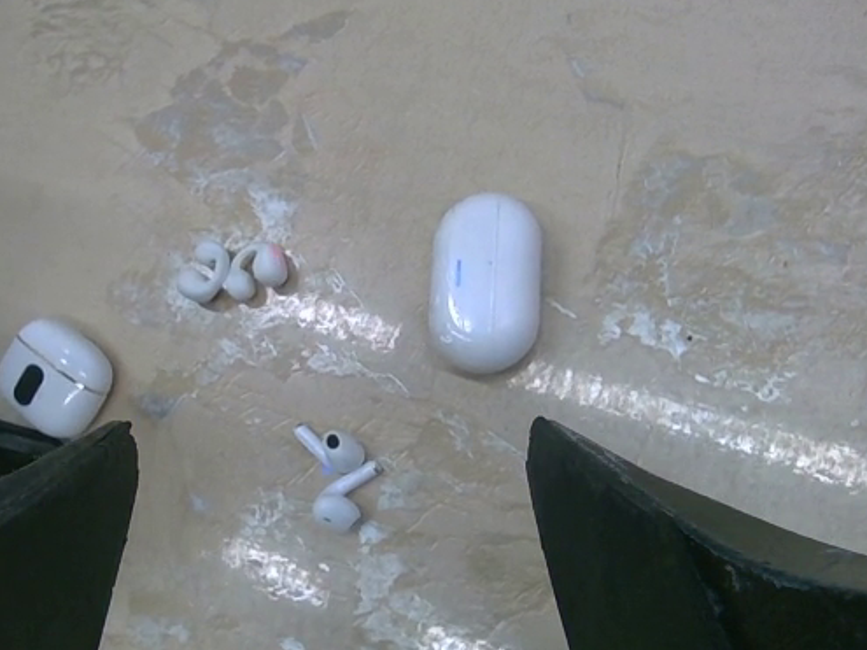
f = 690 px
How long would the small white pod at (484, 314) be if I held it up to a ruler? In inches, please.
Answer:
~2.6 inches.
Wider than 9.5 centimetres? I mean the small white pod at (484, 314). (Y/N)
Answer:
N.
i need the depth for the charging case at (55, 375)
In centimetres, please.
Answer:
~29.7 centimetres.
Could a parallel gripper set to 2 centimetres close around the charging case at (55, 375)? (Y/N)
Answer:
N.
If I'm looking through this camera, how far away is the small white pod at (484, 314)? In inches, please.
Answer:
~9.5 inches.
